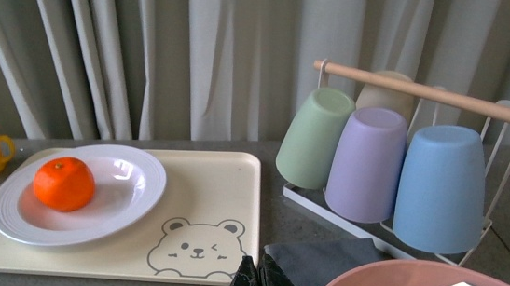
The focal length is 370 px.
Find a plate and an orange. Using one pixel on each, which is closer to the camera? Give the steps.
Plate: at (130, 178), depth ≈ 53.8 cm
Orange: at (64, 181), depth ≈ 46.6 cm
Depths: 46.6 < 53.8
Answer: orange
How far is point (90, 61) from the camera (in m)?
0.582
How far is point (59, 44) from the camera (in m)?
0.571
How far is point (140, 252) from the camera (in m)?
0.433
